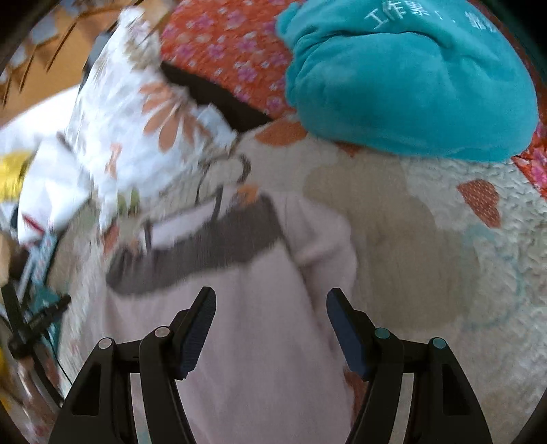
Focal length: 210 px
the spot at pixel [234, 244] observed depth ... 20.7 cm
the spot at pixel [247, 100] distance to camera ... 34.4 cm
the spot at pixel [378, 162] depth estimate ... 19.8 cm
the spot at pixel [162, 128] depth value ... 29.6 cm
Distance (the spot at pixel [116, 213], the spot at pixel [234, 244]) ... 41.7 cm
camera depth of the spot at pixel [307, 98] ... 19.2 cm
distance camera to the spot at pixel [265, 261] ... 18.3 cm
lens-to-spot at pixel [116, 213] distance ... 42.4 cm
